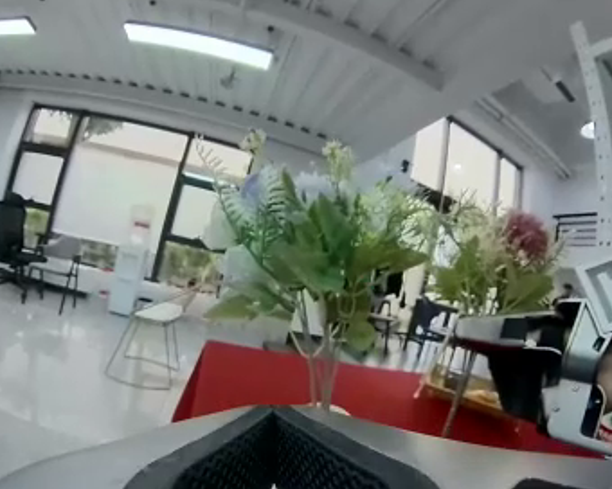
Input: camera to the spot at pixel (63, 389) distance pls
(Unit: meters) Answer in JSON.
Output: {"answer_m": 1.066}
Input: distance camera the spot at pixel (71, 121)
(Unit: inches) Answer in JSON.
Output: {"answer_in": 111.6}
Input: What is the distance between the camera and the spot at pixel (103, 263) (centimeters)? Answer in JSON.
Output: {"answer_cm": 296.9}
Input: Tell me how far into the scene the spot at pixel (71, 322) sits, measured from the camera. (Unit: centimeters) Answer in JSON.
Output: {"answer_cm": 188.1}
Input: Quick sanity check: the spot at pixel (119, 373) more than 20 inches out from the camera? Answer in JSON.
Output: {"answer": true}
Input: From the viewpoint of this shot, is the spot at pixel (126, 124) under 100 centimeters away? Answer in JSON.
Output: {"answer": false}
